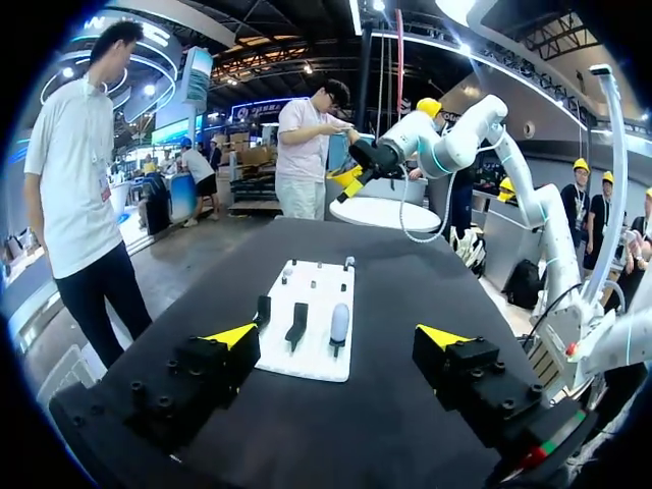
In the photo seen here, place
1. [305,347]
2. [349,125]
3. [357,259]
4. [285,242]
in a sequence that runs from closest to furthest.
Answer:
[305,347] → [357,259] → [285,242] → [349,125]

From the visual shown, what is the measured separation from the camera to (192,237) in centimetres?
230.3

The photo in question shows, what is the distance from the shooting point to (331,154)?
4.935 ft

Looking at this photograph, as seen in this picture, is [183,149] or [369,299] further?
[183,149]

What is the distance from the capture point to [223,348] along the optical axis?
0.070 m

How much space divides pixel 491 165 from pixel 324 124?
450.9cm

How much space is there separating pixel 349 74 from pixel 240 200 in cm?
417.8

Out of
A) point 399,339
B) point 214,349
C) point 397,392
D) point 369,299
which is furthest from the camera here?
point 369,299

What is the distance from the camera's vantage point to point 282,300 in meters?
0.367

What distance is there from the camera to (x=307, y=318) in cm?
30.5

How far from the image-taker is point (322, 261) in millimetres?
528

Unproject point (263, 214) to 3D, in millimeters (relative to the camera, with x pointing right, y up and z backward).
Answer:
(-1131, 546, -3196)

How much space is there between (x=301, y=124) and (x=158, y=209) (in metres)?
2.280

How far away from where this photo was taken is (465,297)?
404mm

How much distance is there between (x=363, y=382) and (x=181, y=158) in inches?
132.49

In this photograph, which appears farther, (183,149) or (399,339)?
(183,149)

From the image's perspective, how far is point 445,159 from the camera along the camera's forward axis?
1.460 feet

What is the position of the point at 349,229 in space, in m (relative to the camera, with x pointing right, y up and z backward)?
(0.051, 0.071, -0.769)

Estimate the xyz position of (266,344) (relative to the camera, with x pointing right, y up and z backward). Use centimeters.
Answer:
(-9.6, -13.2, -26.5)

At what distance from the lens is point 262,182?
293.9 cm

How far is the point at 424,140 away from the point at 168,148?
4359 millimetres

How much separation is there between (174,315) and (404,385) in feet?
1.246

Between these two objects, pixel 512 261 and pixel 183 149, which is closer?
pixel 512 261
